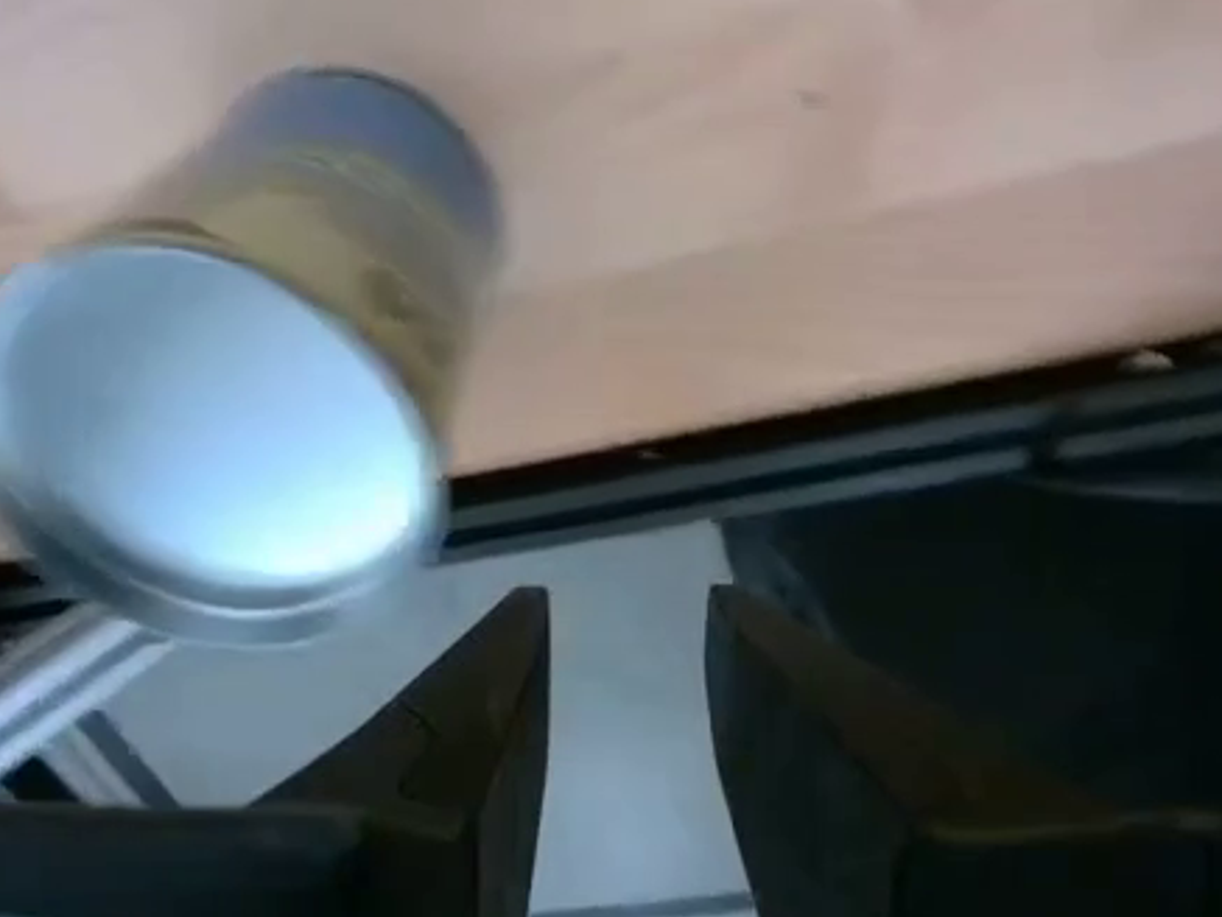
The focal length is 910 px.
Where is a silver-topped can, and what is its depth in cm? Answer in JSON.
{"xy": [205, 364], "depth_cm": 13.4}
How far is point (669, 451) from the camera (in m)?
0.25
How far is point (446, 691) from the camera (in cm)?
7.6
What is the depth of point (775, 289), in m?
0.22
